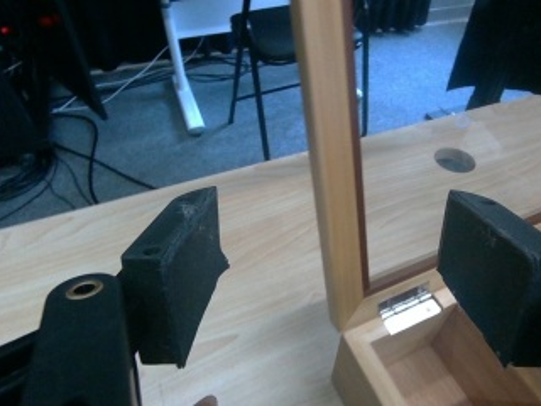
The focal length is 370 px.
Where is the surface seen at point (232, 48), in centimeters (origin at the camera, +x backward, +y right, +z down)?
(-205.0, -20.7, -85.7)

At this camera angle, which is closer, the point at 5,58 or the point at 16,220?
the point at 16,220

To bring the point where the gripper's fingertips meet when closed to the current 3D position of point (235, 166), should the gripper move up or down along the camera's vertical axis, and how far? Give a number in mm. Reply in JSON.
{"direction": "up", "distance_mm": 143}

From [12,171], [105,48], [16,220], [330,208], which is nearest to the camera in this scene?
[330,208]

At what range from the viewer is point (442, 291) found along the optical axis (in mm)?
230

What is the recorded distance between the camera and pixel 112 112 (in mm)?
1688

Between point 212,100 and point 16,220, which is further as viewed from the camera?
point 212,100

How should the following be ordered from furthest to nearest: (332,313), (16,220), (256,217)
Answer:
(16,220) > (256,217) > (332,313)

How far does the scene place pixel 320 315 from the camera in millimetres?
301

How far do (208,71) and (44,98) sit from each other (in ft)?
2.473

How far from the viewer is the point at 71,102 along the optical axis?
1.757 metres

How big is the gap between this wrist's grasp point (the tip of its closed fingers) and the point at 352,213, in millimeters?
79

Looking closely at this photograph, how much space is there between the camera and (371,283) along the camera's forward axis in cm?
21.6

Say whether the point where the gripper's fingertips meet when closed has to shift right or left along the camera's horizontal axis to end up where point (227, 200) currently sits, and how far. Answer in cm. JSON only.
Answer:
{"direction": "left", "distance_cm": 6.4}

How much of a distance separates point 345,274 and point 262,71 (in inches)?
71.38

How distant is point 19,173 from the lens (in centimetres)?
138.1

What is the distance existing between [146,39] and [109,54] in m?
0.197

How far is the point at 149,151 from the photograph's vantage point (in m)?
1.476

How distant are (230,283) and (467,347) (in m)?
0.192

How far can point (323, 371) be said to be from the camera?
0.270m

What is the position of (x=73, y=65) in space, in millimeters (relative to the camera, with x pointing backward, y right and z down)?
(-1334, -688, -484)

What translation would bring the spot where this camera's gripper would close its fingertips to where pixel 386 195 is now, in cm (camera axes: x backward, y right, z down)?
(-9.4, 4.8, -1.2)

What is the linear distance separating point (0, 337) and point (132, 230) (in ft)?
0.427

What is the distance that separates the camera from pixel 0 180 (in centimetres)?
136.7

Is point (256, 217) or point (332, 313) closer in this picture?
point (332, 313)

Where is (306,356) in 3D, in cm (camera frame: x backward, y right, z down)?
(-27.8, 2.8, 11.7)

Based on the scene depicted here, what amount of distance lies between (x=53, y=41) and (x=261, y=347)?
1.556 meters
